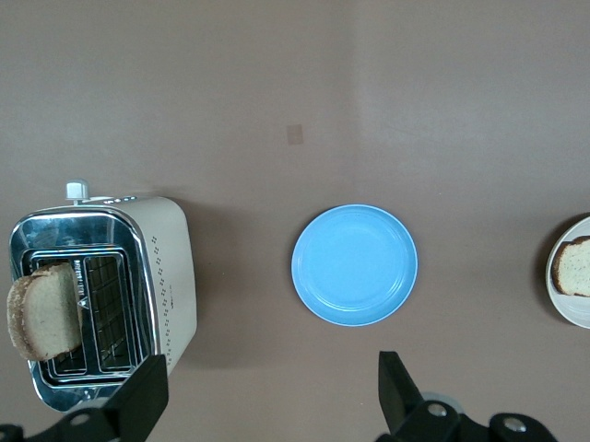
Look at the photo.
Would cropping away the right half of the photo leave the toaster in it? Answer: Yes
Suppose you trimmed away the left half of the picture. Would most of the toaster remain? Answer: No
